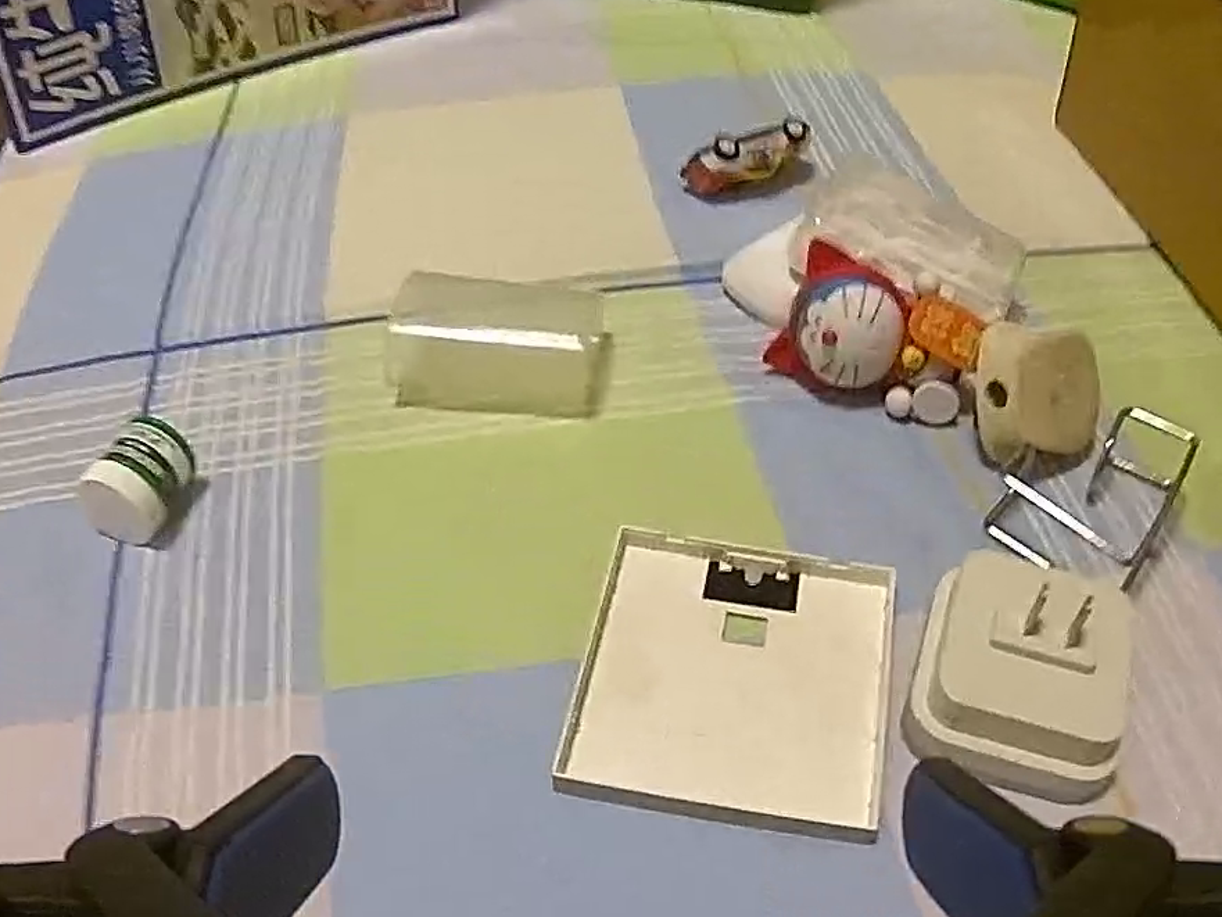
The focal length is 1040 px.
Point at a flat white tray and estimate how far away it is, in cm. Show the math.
Location: (728, 694)
Opposite edges: (584, 658), (888, 708)
Apparent size = √((888 − 584)² + (708 − 658)²) = 308 px
Real size ≈ 8.8 cm
Distance from the camera = focal length × real size / apparent size = 1040 × 8.8 / 308 = 29.7 cm
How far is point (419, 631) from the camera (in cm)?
30.3
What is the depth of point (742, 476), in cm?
34.5
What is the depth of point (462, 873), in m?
0.25
